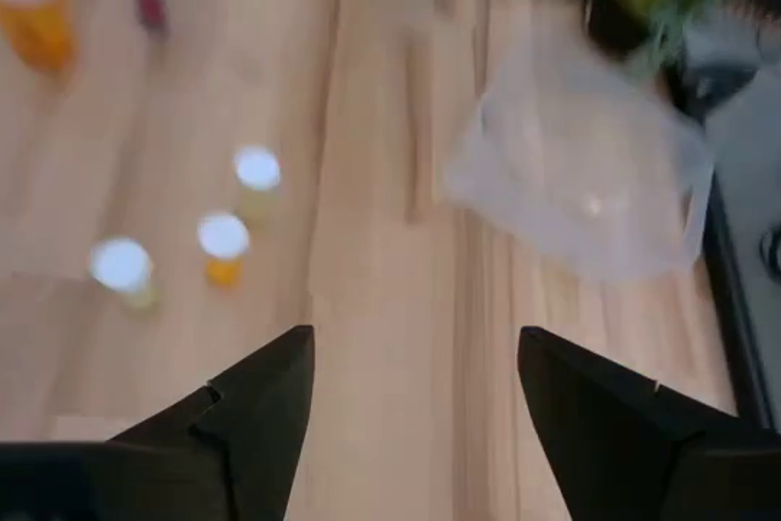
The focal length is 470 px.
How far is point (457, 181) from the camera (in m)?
0.389
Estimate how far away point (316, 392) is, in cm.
31.6
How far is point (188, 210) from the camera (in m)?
0.327
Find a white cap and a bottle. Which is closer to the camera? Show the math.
White cap: pixel (223, 230), depth ≈ 26.7 cm
Bottle: pixel (29, 35), depth ≈ 30.3 cm
Depths: 26.7 < 30.3
Answer: white cap
